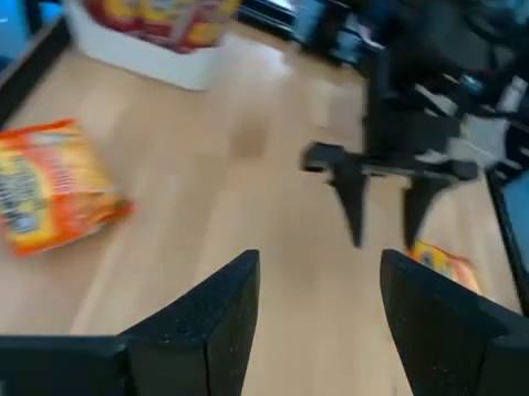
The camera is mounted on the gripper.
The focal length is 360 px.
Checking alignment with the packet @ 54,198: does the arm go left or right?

Left.

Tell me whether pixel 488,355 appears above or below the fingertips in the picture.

Below.

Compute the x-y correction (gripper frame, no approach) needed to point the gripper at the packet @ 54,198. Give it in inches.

Left by 9.1 inches / down by 2.3 inches.

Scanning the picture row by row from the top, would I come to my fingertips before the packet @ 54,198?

No.

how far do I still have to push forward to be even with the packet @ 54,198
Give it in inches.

8.8 inches.

